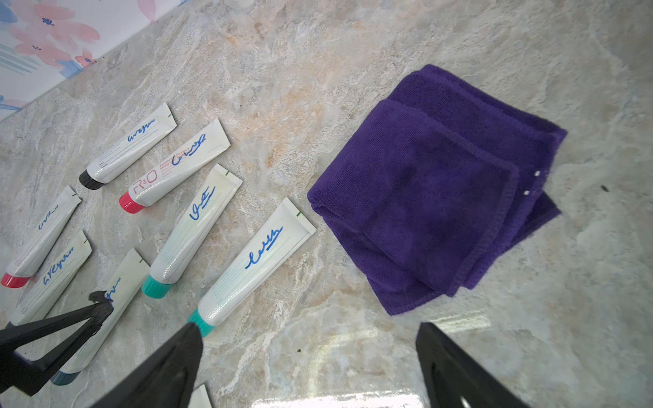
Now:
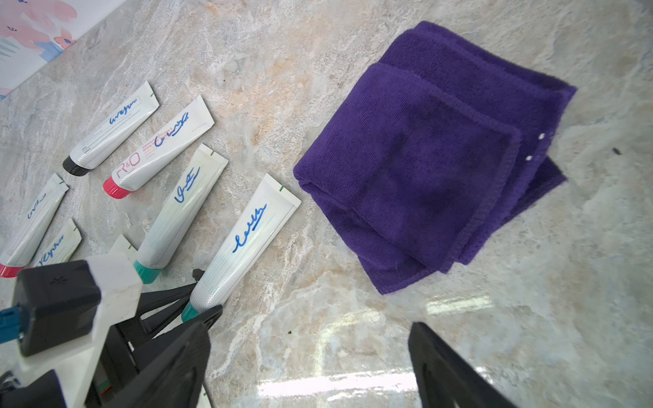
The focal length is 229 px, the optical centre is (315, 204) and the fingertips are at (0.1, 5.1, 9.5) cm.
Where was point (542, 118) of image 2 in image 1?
[538, 156]
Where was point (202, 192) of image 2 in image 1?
[217, 210]
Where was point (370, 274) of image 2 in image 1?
[379, 295]
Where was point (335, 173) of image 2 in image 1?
[347, 199]
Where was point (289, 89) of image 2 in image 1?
[303, 117]
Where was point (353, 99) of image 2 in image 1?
[364, 131]
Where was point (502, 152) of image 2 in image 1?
[502, 186]
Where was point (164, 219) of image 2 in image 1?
[178, 236]
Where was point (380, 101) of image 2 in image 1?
[390, 135]
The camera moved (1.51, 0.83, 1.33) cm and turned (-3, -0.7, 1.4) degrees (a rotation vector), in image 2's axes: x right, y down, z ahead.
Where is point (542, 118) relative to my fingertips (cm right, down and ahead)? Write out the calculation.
Same point in image 1: (538, 156)
Lens distortion: small, but non-square pixels can throw off triangulation
Estimated depth ~ 16.2 cm
Right of the camera ~ 16.2 cm
Down from the camera ~ -5.7 cm
From the fingertips = (right, down, depth) - fingertips = (16.2, -5.7, 16.2) - (0.1, 5.1, 9.5) = (16.1, -10.8, 6.7) cm
Between the fingers? no
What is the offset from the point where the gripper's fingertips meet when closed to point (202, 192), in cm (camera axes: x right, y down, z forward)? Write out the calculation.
Same point in image 1: (217, 210)
Lens distortion: small
With the camera's turn undone = (217, 210) rotated by (3, 0.7, -1.4) degrees = (220, 200)
Parallax in x = 220 - 202 = 18 px
Pixels from centre = 220 - 315 = -95 px
Depth = (focal length * move right - pixels from centre * move ahead) / parallax = (229 * 1.51 - (-95) * 1.33) / 18 = (345.79 - (-126.35)) / 18 = 472.14 / 18 = 26.2 cm
Right of the camera ~ -12.8 cm
Down from the camera ~ -1.2 cm
From the fingertips = (right, down, depth) - fingertips = (-12.8, -1.2, 26.2) - (0.1, 5.1, 9.5) = (-12.9, -6.3, 16.7) cm
Between the fingers? no
